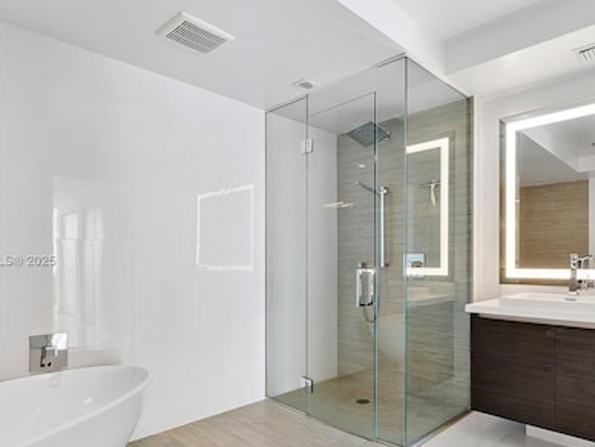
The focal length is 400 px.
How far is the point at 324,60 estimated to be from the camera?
267 centimetres

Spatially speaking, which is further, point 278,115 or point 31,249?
point 278,115

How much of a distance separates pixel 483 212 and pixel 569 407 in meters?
1.47

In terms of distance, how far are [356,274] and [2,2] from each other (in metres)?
2.51

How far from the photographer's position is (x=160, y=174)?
2.99 meters

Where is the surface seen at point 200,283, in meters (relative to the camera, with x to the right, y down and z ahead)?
(-0.70, 0.47, 3.11)

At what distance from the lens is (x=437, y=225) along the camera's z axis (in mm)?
2756

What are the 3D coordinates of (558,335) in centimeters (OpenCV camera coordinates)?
(153, 65, 212)

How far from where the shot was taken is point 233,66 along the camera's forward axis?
2.83 metres

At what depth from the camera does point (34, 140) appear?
2.54 metres

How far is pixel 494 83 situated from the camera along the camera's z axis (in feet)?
9.17

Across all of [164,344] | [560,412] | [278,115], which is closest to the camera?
[560,412]

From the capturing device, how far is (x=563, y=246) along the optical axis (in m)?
2.54

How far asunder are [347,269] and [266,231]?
81 centimetres

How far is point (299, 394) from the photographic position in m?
3.19

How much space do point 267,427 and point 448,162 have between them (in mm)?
2306

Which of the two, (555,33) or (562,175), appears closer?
(555,33)

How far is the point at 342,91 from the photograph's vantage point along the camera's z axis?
3.01 m

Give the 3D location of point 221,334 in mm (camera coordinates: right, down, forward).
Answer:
(-569, 880, 3193)

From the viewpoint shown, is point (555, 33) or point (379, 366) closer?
point (555, 33)

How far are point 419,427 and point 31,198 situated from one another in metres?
2.71

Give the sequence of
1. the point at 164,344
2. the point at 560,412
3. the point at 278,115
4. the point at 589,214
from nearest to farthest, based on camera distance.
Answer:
the point at 560,412 → the point at 589,214 → the point at 164,344 → the point at 278,115

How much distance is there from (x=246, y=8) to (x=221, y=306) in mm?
2039
